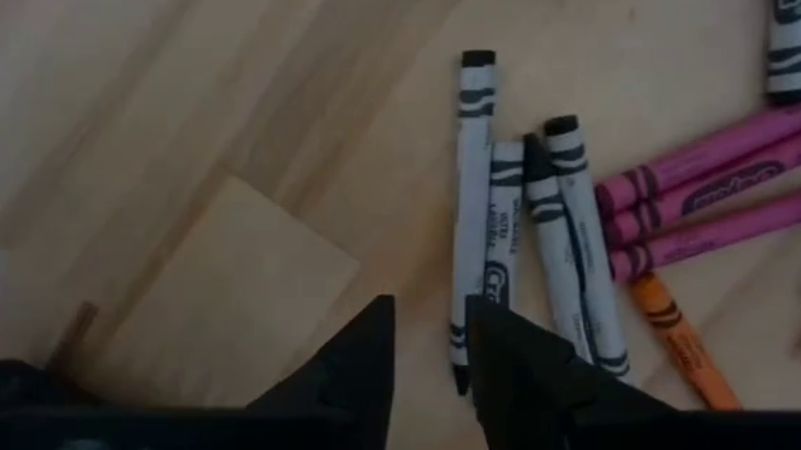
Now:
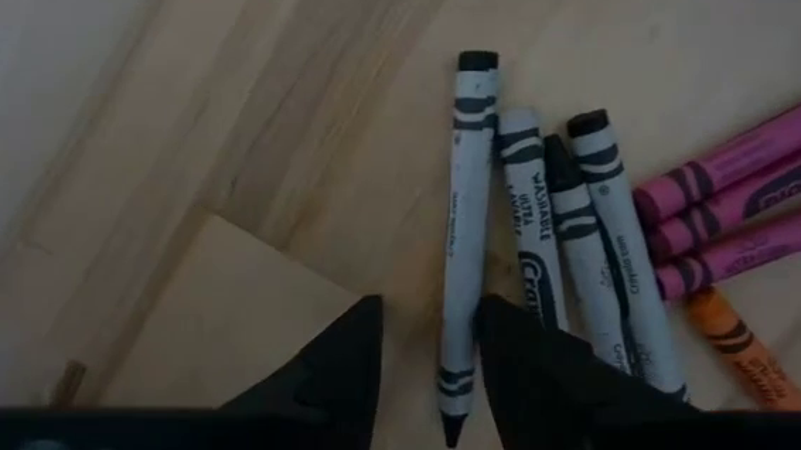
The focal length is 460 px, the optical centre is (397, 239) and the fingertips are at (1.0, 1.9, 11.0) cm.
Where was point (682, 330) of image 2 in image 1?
[627, 306]
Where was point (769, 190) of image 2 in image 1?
[701, 193]
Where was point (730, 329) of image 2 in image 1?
[665, 308]
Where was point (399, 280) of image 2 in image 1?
[399, 245]
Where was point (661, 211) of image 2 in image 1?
[616, 204]
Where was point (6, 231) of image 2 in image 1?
[32, 179]
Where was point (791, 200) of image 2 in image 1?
[719, 203]
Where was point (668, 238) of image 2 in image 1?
[620, 227]
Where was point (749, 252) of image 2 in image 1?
[683, 244]
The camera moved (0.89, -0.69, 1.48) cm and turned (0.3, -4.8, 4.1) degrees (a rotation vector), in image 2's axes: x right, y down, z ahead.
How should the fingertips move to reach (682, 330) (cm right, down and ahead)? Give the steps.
Same point in image 1: (627, 306)
Lens distortion: small
Corrected for the turn = (627, 306) rotated by (-0.3, 4.8, -4.1) degrees = (682, 293)
Parallax in y = 293 − 330 = -37 px
Pixels from centre = 293 − 239 = 54 px
Depth = (focal length × move down − pixels from centre × move ahead) / parallax = (460 × (-0.69) − 54 × 1.48) / (-37) = (-317.4 − 79.92) / (-37) = -397.32 / (-37) = 10.7 cm
Right of the camera = (x − centre x) × depth / focal length = (682 − 397) × 10.7 / 460 = 6.6 cm
Down from the camera = (y − centre y) × depth / focal length = (330 − 239) × 10.7 / 460 = 2.1 cm
From the fingertips = (right, down, depth) − fingertips = (6.6, 2.1, 10.7) − (1.0, 1.9, 11.0) = (5.6, 0.2, -0.3) cm
Is that point where the fingertips would close? no
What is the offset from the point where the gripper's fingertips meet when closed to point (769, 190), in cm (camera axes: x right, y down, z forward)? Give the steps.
Same point in image 1: (701, 193)
Lens distortion: small
Corrected for the turn = (701, 193) rotated by (-0.3, 4.8, -4.1) degrees = (755, 168)
Parallax in y = 168 − 190 = -22 px
Pixels from centre = 168 − 239 = -71 px
Depth = (focal length × move down − pixels from centre × move ahead) / parallax = (460 × (-0.69) − (-71) × 1.48) / (-22) = (-317.4 − (-105.08)) / (-22) = -212.32 / (-22) = 9.7 cm
Right of the camera = (x − centre x) × depth / focal length = (769 − 397) × 9.7 / 460 = 7.8 cm
Down from the camera = (y − centre y) × depth / focal length = (190 − 239) × 9.7 / 460 = -1.0 cm
From the fingertips = (right, down, depth) − fingertips = (7.8, -1.0, 9.7) − (1.0, 1.9, 11.0) = (6.8, -2.9, -1.3) cm
Is that point where the fingertips would close? no
